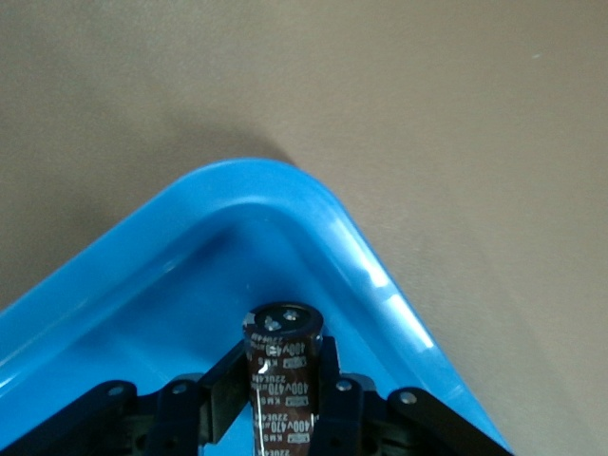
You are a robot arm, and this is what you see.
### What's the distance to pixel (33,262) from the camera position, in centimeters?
13.7 cm

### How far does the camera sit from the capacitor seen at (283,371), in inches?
5.0 in

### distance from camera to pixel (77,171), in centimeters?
13.2 cm

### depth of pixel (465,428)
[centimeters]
9.6 cm

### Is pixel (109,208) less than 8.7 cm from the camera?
no

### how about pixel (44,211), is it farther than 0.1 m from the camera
yes

